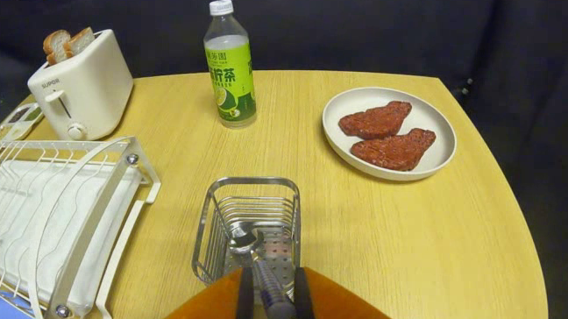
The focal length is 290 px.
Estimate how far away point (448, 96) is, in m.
0.474
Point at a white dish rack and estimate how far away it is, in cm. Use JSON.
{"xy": [39, 219], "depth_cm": 29.2}
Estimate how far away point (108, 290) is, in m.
0.227
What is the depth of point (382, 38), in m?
0.601
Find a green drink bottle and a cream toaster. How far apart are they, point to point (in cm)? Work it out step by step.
Green drink bottle: pixel (230, 70), depth: about 35.5 cm
Cream toaster: pixel (83, 87), depth: about 35.1 cm
Offset across the image: about 23.2 cm
Depth offset = 35.5 - 35.1 = 0.4 cm
Total distance = sqrt(offset across the image^2 + depth offset^2) = sqrt(23.2^2 + 0.4^2) = 23.2 cm
